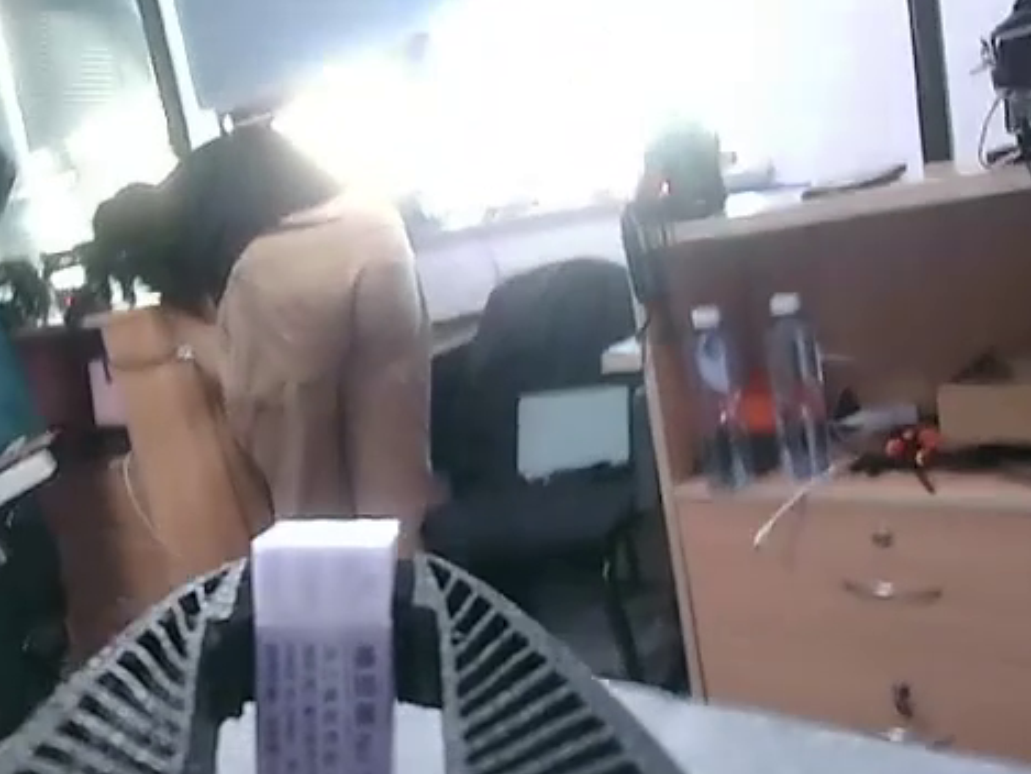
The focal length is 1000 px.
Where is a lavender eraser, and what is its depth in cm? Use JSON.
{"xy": [322, 575], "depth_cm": 12.2}
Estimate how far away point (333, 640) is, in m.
0.122
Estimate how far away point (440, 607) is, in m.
0.120
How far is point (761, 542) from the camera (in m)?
1.189
